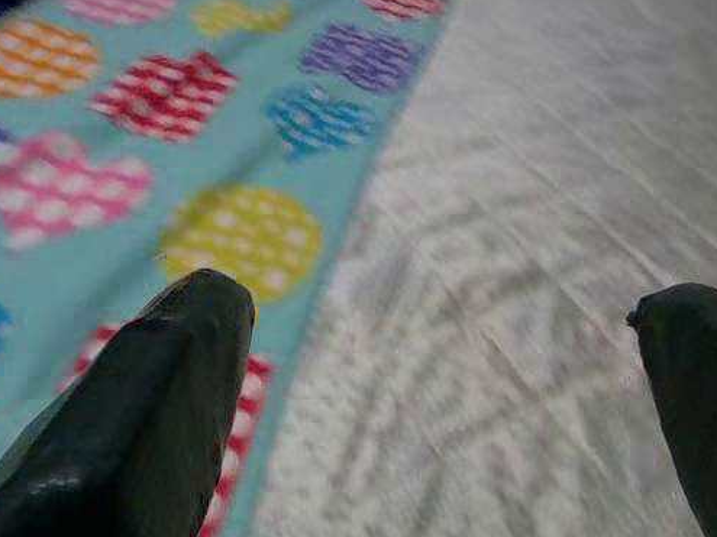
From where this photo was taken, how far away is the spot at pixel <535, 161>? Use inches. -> 18in from the camera.
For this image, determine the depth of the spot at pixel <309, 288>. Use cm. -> The depth is 34cm.
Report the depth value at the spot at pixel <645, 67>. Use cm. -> Estimated at 58cm.
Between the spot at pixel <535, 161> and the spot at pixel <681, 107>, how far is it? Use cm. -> It comes to 20cm.
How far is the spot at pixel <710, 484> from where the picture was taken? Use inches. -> The camera is 3in from the spot at pixel <710, 484>.
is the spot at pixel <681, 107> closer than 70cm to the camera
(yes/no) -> yes
